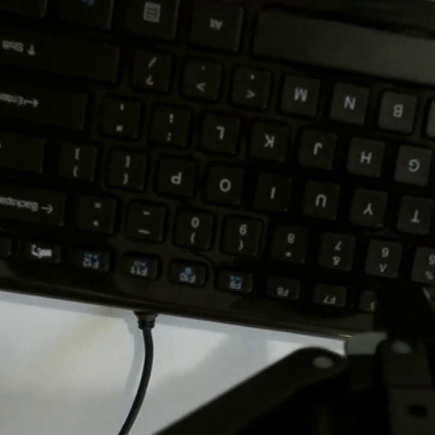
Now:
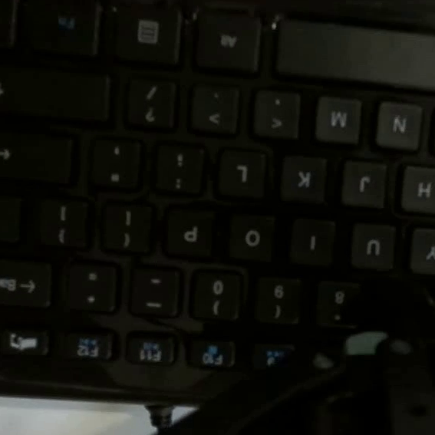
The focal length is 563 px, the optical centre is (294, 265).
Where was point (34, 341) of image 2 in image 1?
[50, 252]
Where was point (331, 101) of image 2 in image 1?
[295, 79]
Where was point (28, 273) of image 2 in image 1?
[47, 198]
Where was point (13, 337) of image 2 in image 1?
[34, 247]
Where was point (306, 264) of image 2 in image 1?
[266, 209]
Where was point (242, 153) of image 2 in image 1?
[221, 117]
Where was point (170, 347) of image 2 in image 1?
[155, 266]
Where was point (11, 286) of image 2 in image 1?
[34, 207]
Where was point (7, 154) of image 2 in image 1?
[36, 103]
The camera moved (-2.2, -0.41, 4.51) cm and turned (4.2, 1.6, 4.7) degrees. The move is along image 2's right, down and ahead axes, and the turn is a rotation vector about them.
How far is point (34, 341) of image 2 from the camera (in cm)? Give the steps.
Match in image 1: (50, 252)
Lens distortion: small
Without the rotation = (50, 252) rotated by (-4.2, -1.6, -4.7) degrees = (32, 314)
Shift in y = 314 − 341 = -27 px
Pixels from centre = 314 − 265 = 49 px
Depth = (focal length × move down − pixels from centre × move ahead) / shift = (563 × (-0.41) − 49 × 4.51) / (-27) = (-230.83 − 220.99) / (-27) = -451.82 / (-27) = 16.7 cm
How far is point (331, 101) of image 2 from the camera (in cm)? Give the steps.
Match in image 1: (295, 79)
Lens distortion: small
Without the rotation = (295, 79) rotated by (-4.2, -1.6, -4.7) degrees = (266, 125)
Shift in x = 266 − 331 = -65 px
Pixels from centre = 266 − 294 = -28 px
Depth = (focal length × move right − pixels from centre × move ahead) / shift = (563 × (-2.2) − (-28) × 4.51) / (-65) = (-1238.6 − (-126.28)) / (-65) = -1112.32 / (-65) = 17.1 cm
